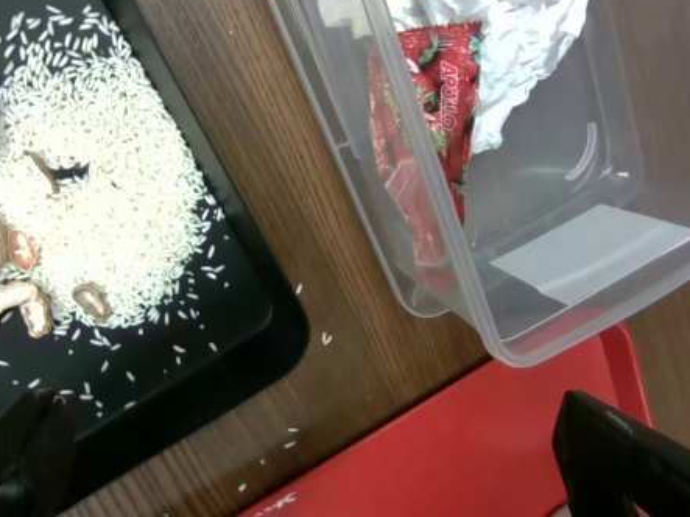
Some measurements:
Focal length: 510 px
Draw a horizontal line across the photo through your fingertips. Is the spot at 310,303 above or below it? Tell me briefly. The spot at 310,303 appears above the fingertips in the photo.
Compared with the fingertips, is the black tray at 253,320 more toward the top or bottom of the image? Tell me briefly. The black tray at 253,320 is closer to the top edge than the fingertips.
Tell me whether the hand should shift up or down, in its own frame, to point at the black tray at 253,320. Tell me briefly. Move the gripper down.
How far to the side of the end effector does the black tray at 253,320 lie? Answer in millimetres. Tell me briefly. Roughly 34 mm left for the black tray at 253,320.
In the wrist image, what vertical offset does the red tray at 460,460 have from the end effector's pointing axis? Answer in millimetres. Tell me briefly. You need 217 mm down.
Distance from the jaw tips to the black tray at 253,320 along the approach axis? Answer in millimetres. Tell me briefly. 162 mm or so.
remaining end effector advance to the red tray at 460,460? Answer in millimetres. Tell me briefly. 173 mm along the approach axis.
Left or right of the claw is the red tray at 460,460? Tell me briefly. Right, judging by the image.
